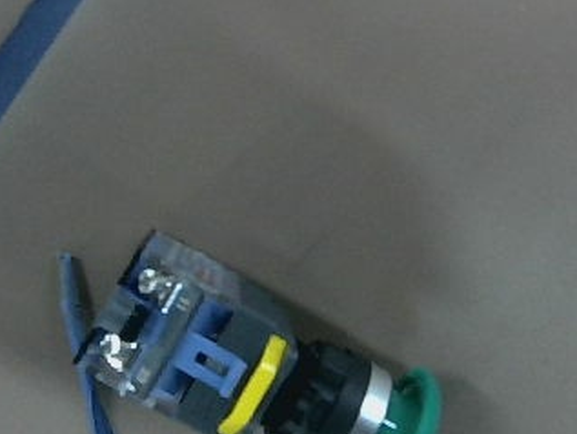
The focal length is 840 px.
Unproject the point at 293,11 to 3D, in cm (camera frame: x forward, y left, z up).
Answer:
(21.1, -0.1, 5.1)

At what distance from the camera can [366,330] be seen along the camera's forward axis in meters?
0.22

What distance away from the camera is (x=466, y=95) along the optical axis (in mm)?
215

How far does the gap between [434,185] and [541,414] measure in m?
0.07

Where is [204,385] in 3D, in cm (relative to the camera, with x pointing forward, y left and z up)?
(18.1, 1.8, -3.6)

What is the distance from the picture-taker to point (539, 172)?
0.22 m

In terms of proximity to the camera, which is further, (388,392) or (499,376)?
(499,376)

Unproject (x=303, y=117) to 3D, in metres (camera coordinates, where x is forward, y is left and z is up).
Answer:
(0.213, -0.004, 0.025)

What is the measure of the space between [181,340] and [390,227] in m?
0.07

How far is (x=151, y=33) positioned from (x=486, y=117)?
87mm

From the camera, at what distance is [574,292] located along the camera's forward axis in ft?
0.73

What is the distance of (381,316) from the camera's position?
0.22 meters

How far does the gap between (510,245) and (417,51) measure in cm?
5.5

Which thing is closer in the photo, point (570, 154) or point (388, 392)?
point (388, 392)

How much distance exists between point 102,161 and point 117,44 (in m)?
0.03

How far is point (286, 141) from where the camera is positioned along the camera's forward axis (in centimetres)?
21.4

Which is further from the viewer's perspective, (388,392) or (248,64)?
(248,64)

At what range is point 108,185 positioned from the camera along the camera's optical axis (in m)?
0.21

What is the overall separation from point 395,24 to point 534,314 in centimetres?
8.3

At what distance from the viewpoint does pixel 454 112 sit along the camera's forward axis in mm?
216

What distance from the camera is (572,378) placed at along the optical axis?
8.80 inches
